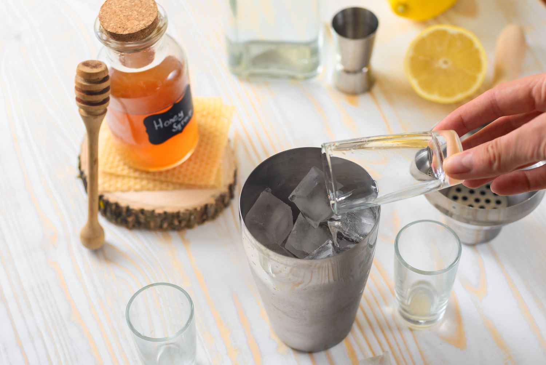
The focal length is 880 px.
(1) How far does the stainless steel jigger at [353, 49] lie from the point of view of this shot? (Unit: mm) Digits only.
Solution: 746
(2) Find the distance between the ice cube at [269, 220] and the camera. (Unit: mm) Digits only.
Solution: 590
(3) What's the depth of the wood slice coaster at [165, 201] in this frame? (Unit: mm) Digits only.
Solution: 693
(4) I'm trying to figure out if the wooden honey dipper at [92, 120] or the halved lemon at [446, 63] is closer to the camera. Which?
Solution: wooden honey dipper
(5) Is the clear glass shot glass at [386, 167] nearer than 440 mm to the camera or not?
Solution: No.
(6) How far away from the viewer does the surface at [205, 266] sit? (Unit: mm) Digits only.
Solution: 677
